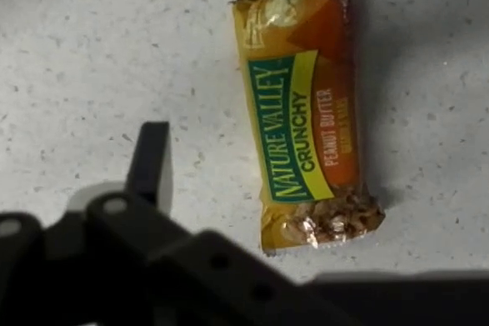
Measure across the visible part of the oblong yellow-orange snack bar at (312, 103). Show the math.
Real span ≈ 3.9 cm
Edges: (249, 111), (355, 98)
Apparent span = √((355 − 249)² + (111 − 98)²) = 107 px
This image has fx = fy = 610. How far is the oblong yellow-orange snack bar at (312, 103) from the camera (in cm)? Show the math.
Distance = focal length × real span / apparent span = 610 × 3.9 / 107 = 22.2 cm
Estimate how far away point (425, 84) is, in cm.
25.0
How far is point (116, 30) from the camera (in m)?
0.231
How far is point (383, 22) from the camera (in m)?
0.235
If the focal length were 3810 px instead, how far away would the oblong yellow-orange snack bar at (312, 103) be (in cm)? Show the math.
Distance = focal length × real span / apparent span = 3810 × 3.9 / 107 = 138.9 cm
